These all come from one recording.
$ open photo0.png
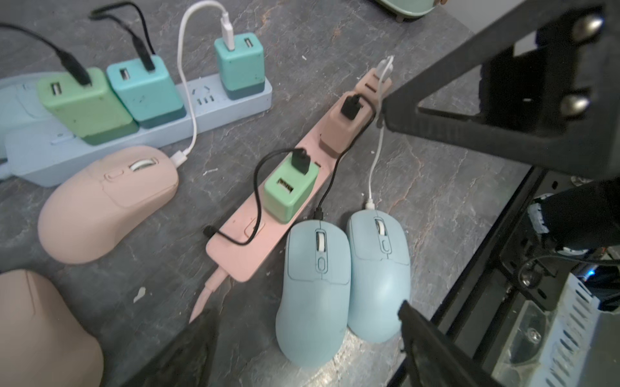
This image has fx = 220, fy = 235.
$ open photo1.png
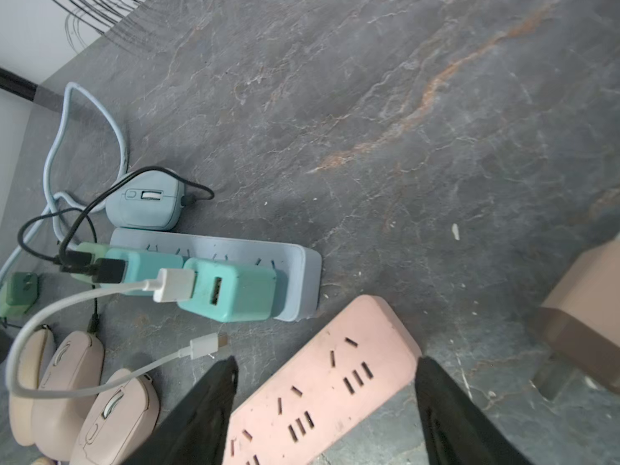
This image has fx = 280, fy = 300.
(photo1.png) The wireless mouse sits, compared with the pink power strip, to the left in the photo.
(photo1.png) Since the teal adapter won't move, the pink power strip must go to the left in the image to meet it.
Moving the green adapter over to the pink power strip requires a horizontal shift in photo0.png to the right.
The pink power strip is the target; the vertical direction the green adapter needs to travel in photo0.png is down.
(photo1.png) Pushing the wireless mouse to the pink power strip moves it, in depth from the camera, closer
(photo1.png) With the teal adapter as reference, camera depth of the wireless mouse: farther.
